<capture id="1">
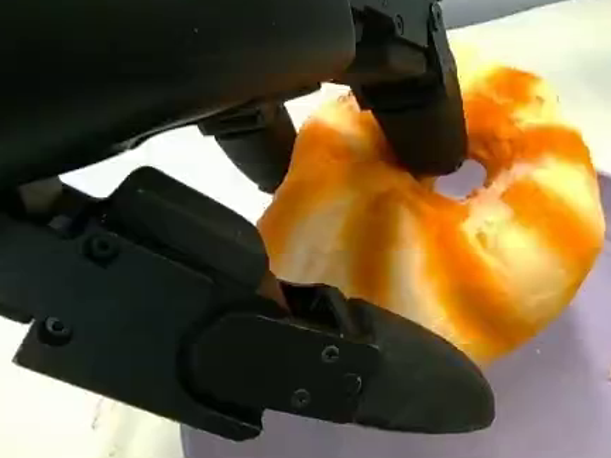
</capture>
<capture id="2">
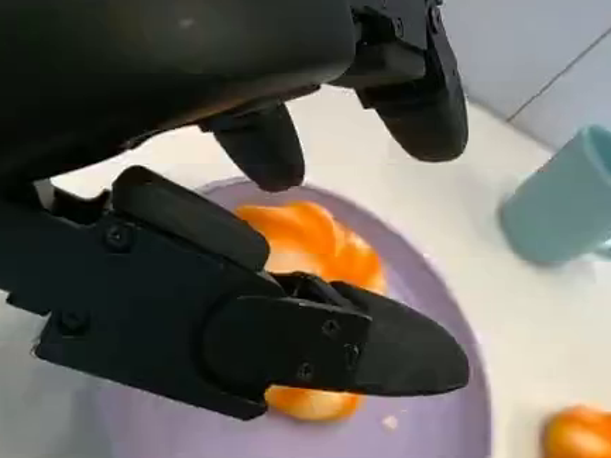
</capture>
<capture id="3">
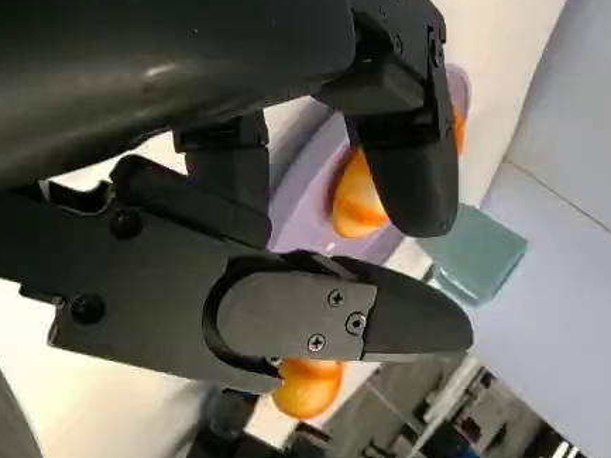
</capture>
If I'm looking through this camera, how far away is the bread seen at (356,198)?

around 12.9 in

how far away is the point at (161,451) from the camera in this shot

around 15.9 in

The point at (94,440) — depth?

around 12.6 in

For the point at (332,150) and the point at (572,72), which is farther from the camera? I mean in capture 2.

the point at (572,72)

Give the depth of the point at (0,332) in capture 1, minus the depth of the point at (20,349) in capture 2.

1.6 in

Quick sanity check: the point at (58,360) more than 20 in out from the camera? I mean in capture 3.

nope

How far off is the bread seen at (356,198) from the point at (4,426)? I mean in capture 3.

around 47.5 in

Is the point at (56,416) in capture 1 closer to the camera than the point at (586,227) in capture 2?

yep

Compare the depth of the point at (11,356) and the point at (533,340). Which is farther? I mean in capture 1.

the point at (11,356)

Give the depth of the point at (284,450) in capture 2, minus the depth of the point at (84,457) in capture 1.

1.5 in

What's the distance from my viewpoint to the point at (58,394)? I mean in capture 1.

around 9.0 in

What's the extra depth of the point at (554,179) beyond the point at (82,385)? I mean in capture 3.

around 12.8 in

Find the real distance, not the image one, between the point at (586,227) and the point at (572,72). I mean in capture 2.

around 6.6 in

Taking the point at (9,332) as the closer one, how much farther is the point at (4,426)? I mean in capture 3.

around 40.3 in

